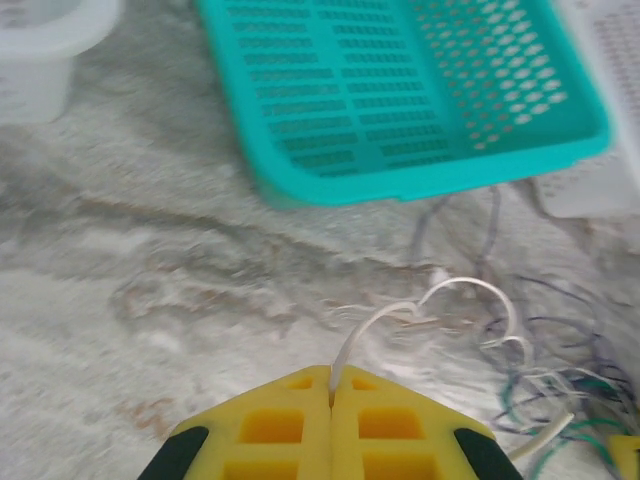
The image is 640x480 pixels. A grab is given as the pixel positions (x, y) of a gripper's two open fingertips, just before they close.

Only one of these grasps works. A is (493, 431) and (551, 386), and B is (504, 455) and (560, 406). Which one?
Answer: B

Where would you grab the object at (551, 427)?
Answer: [[520, 407], [548, 452]]

